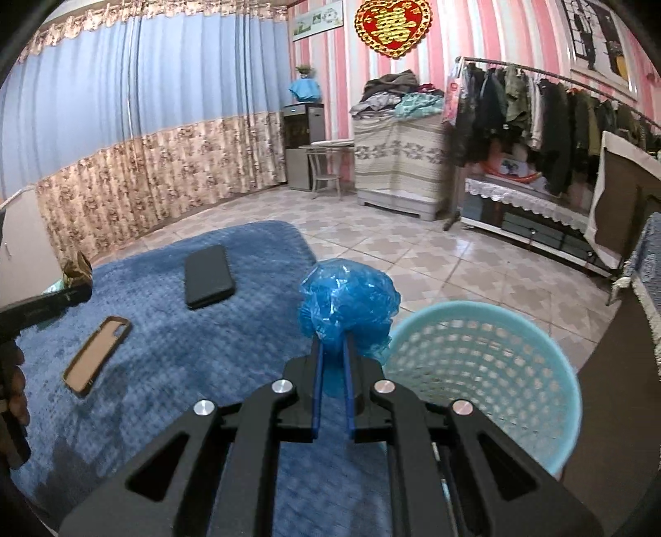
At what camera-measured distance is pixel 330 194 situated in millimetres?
2595

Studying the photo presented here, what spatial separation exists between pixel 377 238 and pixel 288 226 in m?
1.192

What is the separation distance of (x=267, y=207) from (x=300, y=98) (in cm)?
132.5

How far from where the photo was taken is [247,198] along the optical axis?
2679mm

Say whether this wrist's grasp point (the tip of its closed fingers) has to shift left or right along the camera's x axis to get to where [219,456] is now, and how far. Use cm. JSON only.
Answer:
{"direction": "left", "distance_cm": 3.2}

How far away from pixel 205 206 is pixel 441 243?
2.318 m

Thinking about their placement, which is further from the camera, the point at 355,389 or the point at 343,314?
the point at 343,314

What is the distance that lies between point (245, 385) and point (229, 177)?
109.13 inches

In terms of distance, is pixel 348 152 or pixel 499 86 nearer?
pixel 499 86

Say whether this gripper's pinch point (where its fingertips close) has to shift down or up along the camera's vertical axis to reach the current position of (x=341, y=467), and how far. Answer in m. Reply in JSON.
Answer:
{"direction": "down", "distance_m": 0.114}

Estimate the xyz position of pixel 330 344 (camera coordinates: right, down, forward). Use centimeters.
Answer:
(-0.1, 3.2, 10.8)

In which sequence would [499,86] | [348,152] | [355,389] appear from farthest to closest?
1. [348,152]
2. [499,86]
3. [355,389]

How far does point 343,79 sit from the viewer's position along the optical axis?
2.170 m

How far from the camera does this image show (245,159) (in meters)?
2.564

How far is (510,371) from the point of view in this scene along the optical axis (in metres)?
0.284

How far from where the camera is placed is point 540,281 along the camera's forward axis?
114.1 cm

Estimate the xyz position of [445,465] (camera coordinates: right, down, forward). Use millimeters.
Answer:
(32, 54, 50)

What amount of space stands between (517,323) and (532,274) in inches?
53.58

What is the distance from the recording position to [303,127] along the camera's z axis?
248.3cm

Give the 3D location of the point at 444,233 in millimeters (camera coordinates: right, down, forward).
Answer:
(816, -273, 1705)

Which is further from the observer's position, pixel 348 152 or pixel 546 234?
pixel 348 152

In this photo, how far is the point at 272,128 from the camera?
259.7 centimetres

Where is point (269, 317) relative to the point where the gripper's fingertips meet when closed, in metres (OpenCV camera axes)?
(-0.078, 0.021, 0.173)

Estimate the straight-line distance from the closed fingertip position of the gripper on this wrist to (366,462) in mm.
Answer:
117

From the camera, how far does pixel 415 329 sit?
278mm

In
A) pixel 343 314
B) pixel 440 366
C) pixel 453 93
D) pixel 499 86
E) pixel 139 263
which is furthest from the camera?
pixel 453 93

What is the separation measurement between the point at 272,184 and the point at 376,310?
310.8 cm
